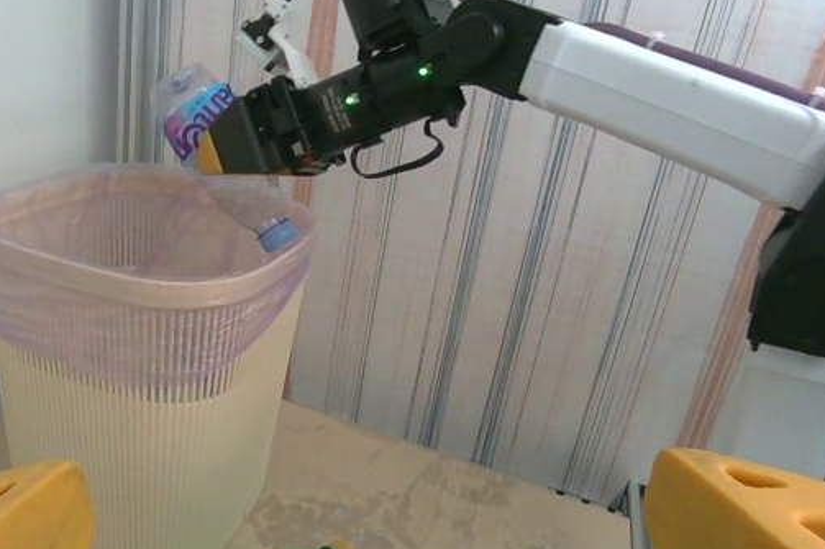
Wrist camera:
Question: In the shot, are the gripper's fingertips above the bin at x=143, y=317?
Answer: No

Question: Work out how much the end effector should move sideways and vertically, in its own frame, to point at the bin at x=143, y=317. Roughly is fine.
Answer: Left 15 cm and down 17 cm

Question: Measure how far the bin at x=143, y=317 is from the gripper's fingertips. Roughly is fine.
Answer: Around 38 cm

